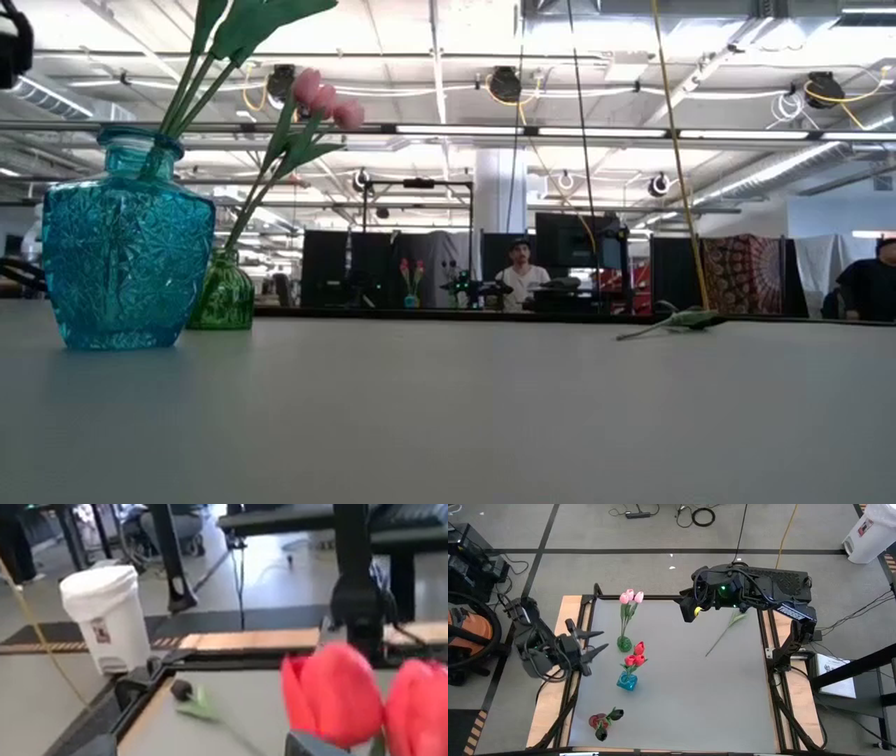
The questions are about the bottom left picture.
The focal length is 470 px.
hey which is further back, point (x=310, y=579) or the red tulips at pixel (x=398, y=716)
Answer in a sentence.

Of point (x=310, y=579) and the red tulips at pixel (x=398, y=716), the one farther from the camera is point (x=310, y=579).

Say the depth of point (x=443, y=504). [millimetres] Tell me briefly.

The camera sees point (x=443, y=504) at a depth of 1292mm.

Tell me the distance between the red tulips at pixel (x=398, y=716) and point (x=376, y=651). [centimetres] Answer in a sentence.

Between the red tulips at pixel (x=398, y=716) and point (x=376, y=651), the distance is 64.6cm.

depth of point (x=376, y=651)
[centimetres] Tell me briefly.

Point (x=376, y=651) appears at a camera distance of 80.7cm.

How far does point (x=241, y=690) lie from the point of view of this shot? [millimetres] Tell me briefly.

Measured from the camera, point (x=241, y=690) is 813mm away.

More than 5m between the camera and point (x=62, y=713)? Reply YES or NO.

NO

